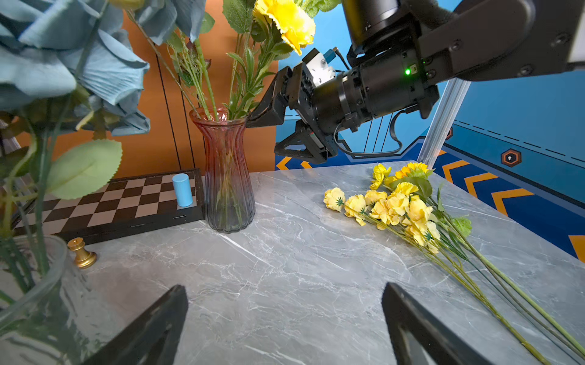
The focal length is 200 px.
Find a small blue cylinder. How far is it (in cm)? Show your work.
Pixel: (181, 185)
Endpoints: (179, 173), (185, 206)
Size in pixels = sqrt((185 - 179)^2 + (206 - 173)^2) = 34 px
Actual size: about 6.3 cm
Depth = focal length * actual size / size in pixels = 200 * 6.3 / 34 = 37.1 cm
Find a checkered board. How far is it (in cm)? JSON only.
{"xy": [132, 207], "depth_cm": 40.5}
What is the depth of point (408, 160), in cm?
79.2
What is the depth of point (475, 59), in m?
0.147
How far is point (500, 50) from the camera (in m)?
0.136
